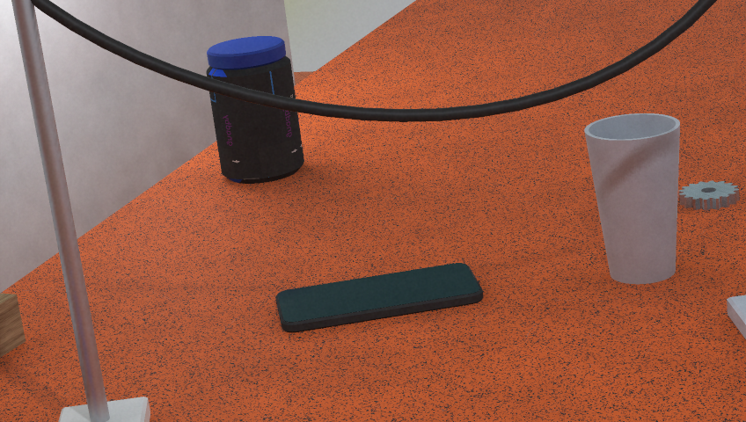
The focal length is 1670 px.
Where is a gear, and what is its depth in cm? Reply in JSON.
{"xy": [709, 195], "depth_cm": 133.8}
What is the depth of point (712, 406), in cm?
99.8
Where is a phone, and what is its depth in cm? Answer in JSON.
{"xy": [377, 297], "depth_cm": 121.2}
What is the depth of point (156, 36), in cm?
216.0
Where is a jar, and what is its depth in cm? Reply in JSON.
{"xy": [252, 127], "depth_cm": 153.0}
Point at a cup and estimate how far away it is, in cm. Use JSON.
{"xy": [637, 192], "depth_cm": 117.0}
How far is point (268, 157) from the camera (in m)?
1.540
